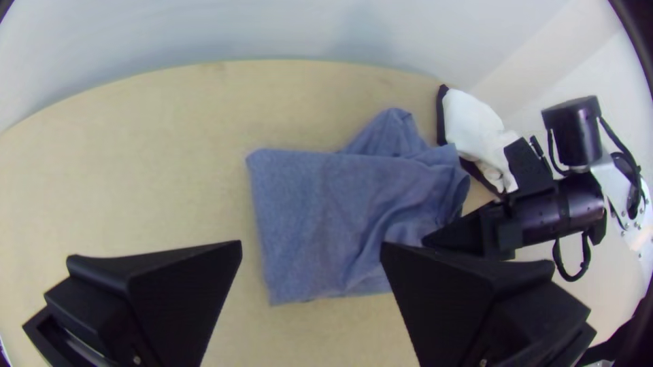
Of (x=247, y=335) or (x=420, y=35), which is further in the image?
(x=420, y=35)

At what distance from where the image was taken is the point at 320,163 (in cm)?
24.8

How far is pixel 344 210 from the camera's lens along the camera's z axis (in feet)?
0.80

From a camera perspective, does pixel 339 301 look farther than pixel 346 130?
No

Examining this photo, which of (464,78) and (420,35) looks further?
(464,78)

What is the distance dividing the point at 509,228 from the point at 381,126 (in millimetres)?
197

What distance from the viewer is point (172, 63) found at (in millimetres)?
303

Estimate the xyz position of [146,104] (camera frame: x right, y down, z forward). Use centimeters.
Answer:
(-22.9, -11.8, 25.6)

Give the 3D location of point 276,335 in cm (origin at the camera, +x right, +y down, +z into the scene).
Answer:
(-3.7, 16.4, 22.2)

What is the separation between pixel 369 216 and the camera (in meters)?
0.25

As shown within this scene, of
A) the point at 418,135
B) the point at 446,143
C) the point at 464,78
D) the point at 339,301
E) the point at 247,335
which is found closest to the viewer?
the point at 247,335

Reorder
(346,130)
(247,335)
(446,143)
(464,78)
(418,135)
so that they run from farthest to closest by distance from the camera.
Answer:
1. (464,78)
2. (446,143)
3. (346,130)
4. (418,135)
5. (247,335)

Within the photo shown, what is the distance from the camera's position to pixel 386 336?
255 millimetres

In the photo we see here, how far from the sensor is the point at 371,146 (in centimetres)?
27.9

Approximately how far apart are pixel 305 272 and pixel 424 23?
52.6cm

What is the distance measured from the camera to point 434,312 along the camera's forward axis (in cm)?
6.1

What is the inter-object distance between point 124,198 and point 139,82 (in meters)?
0.18

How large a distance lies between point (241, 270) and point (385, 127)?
24.4cm

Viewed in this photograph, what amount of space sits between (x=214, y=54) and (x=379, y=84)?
30.0 centimetres

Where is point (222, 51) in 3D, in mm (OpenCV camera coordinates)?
(-147, -231, 327)

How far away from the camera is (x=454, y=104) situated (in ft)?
1.19

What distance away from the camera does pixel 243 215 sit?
0.25m

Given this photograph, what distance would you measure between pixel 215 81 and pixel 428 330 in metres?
0.36
